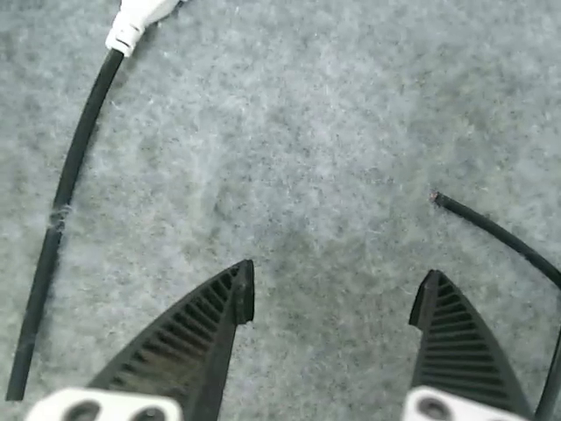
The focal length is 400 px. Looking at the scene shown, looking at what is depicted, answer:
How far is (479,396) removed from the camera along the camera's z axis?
3.13 inches

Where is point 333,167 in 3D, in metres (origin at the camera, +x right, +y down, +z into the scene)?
(0.023, -0.016, 0.162)

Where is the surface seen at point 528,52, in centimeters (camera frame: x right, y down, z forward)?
(11.2, -6.8, 17.6)

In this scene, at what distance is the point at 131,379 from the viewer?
0.263ft

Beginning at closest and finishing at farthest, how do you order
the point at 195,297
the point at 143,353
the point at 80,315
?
1. the point at 143,353
2. the point at 195,297
3. the point at 80,315

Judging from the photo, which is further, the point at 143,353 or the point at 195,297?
the point at 195,297

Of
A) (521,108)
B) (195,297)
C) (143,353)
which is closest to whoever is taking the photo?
(143,353)

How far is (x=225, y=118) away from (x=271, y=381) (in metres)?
0.103

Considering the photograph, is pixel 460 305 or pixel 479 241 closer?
pixel 460 305

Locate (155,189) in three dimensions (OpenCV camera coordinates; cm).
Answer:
(-4.7, -0.6, 15.5)

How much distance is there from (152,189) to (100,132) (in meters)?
0.031

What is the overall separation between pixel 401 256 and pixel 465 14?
4.39 inches

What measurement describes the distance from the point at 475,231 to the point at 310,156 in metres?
0.074

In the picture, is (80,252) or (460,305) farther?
(80,252)

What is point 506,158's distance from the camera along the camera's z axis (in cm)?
16.9

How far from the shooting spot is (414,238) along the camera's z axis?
161 millimetres

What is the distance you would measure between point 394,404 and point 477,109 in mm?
125

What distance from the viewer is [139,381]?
0.262 ft

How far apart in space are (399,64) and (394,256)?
3.22 inches

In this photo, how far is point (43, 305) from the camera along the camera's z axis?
14.6 centimetres

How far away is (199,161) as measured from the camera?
15.8 centimetres

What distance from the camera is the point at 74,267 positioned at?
14.9 cm

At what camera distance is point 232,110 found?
0.532 ft
